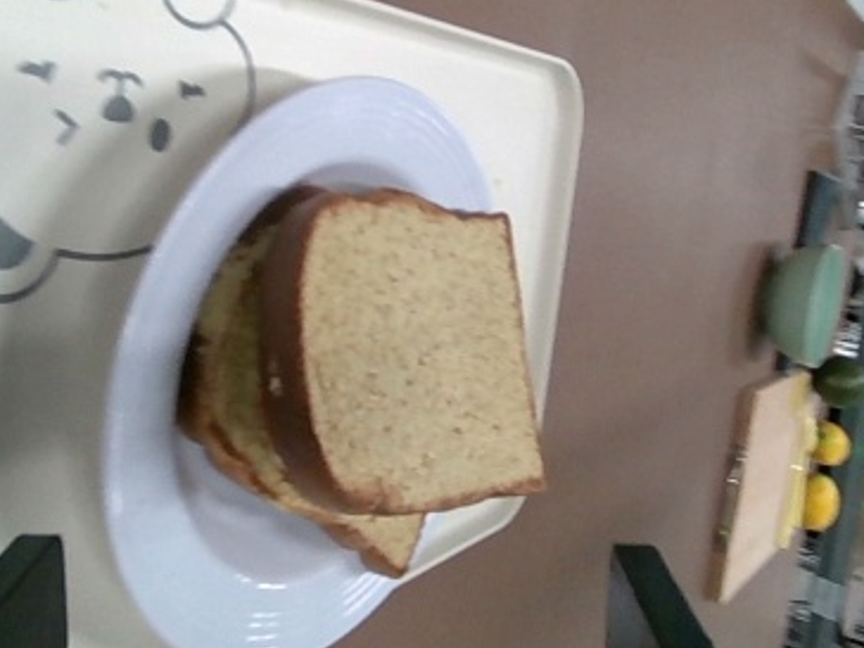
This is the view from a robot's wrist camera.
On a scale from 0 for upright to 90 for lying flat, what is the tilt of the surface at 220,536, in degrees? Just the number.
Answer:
76
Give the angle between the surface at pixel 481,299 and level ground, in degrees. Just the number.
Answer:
18
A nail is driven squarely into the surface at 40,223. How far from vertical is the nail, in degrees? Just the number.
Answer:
3
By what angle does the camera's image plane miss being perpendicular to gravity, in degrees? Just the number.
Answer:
58
